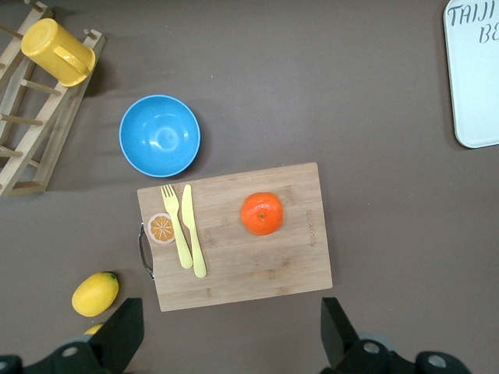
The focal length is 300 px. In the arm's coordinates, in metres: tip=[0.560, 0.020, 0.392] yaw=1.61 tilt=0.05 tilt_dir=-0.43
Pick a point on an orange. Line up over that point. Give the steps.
Orange: pixel (262, 213)
Spot straight below the gripper: (250, 200)
Error right in the picture ≈ 0.018 m
Error up in the picture ≈ -0.021 m
Picture right, in the arm's axes = (cos(yaw), sin(yaw)) = (cos(1.61), sin(1.61)) = (-0.039, 0.999)
Picture up, in the arm's axes = (-sin(yaw), cos(yaw)) = (-0.999, -0.039)
Move = error right × picture right + error up × picture up = 0.018 × (-0.039, 0.999) + (-0.021) × (-0.999, -0.039) = (0.020, 0.019) m
Goal = tip + move = (0.560, 0.020) + (0.020, 0.019) = (0.580, 0.039) m
Length of the move = √(0.020² + 0.019²) = 0.028 m
Lined up to begin with (within 0.02 m)? 0.028 ≥ 0.02, so no
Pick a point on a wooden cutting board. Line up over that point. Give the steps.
Wooden cutting board: pixel (250, 266)
Spot straight below the gripper: (250, 200)
Error right in the picture ≈ -0.004 m
Error up in the picture ≈ -0.133 m
Picture right, in the arm's axes = (cos(yaw), sin(yaw)) = (cos(1.61), sin(1.61)) = (-0.039, 0.999)
Picture up, in the arm's axes = (-sin(yaw), cos(yaw)) = (-0.999, -0.039)
Move = error right × picture right + error up × picture up = -0.004 × (-0.039, 0.999) + (-0.133) × (-0.999, -0.039) = (0.133, 0.001) m
Goal = tip + move = (0.560, 0.020) + (0.133, 0.001) = (0.693, 0.021) m
Length of the move = √(0.133² + 0.001²) = 0.133 m
Lined up to begin with (within 0.02 m)? 0.133 ≥ 0.02, so no
